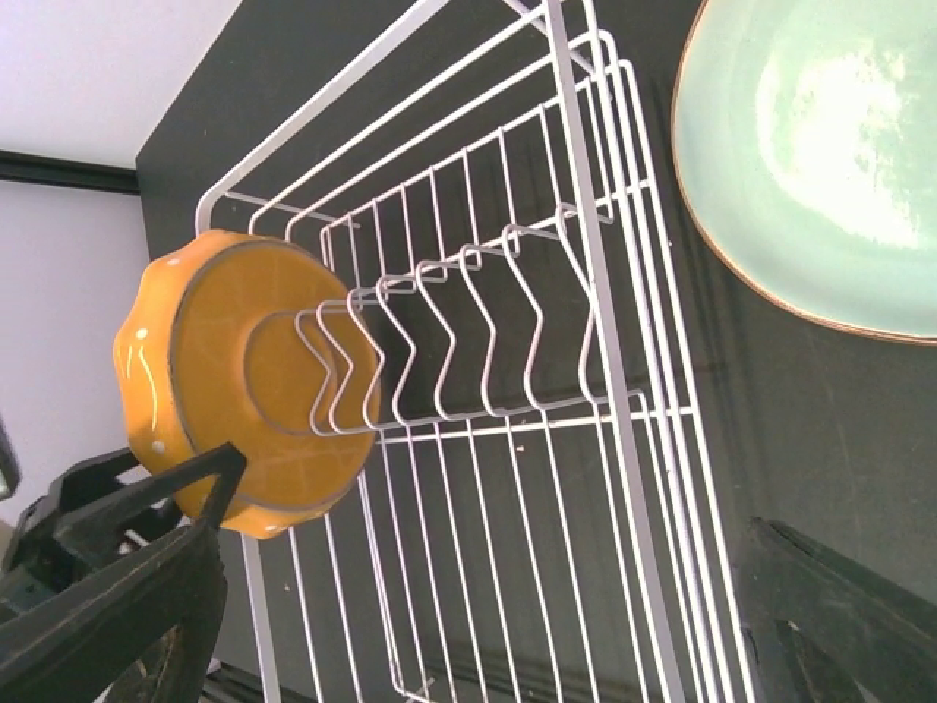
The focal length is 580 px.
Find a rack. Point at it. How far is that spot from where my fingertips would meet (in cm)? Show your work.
Where the fingertips would meet: at (479, 552), depth ≈ 9.6 cm
Rack: at (545, 549), depth ≈ 35.7 cm
Forward = object depth - fingertip depth = 35.7 - 9.6 = 26.1 cm
Right of the fingertips ≈ 4.9 cm
Down from the fingertips ≈ 8.9 cm
Straight-line distance = √(forward² + right² + down²) = √(26.1² + 4.9² + 8.9²) = 28.0 cm
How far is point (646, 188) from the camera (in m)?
0.295
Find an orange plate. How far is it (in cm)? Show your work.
Pixel: (215, 366)
Edges: (211, 232), (270, 535)
Size in pixels = √((270 - 211)² + (535 - 232)²) = 309 px
Actual size ≈ 18.2 cm
Distance from the camera = focal length · actual size / size in pixels = 580 · 18.2 / 309 = 34.2 cm
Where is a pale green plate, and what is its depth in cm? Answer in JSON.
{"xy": [805, 103], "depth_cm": 23.6}
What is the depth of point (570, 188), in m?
0.326
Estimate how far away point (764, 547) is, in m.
0.084
